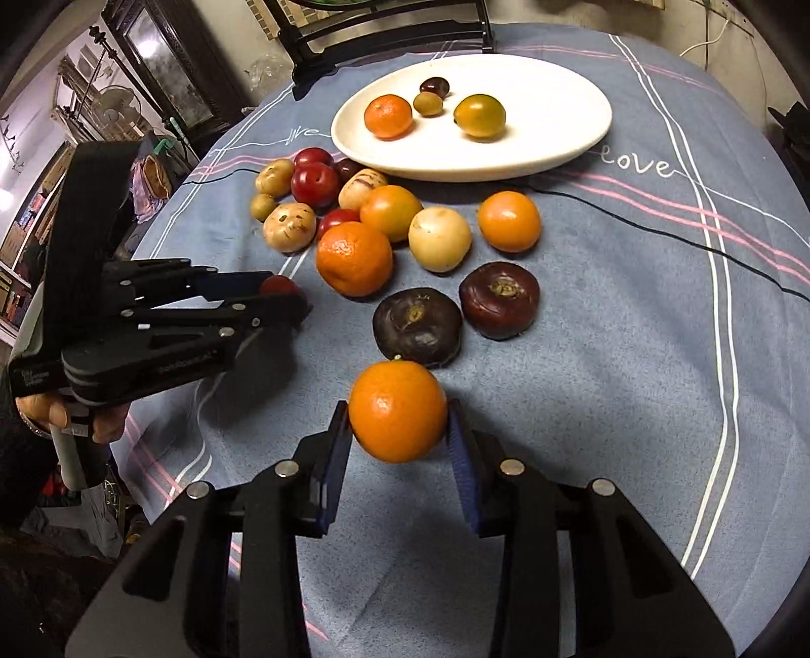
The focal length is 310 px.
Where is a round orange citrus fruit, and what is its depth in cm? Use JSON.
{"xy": [398, 403], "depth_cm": 10.1}
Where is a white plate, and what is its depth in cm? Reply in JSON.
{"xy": [558, 113], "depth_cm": 20.3}
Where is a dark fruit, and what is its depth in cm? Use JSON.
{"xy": [499, 295], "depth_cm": 14.6}
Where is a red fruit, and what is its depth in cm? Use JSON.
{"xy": [316, 183], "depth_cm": 21.8}
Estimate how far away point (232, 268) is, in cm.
24.6
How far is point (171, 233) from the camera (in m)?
0.339
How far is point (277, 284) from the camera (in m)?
0.190
